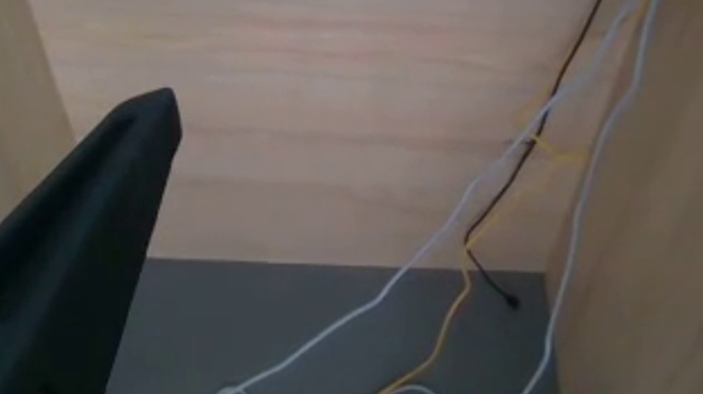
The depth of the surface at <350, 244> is 1238 mm.
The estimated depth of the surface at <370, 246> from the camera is 1241 mm.
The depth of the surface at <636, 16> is 835 mm.
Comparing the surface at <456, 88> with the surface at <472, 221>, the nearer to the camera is the surface at <456, 88>.
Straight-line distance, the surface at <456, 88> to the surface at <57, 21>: 500 mm.
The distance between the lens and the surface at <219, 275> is 1275 mm.
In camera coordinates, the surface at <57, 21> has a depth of 924 mm.
